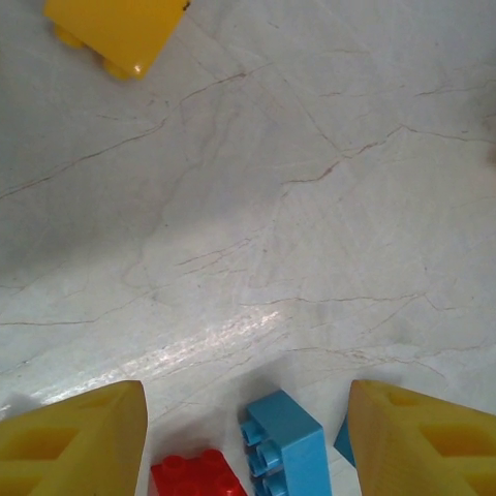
Input: Sweeping the blue brick at (280, 444) away from the red brick at (195, 475) means moving it which way in the image, right or left?
Output: right
Input: Reading this image like a line of Arabic text, which would you reach first, the blue brick at (280, 444) or the red brick at (195, 475)?
Output: the blue brick
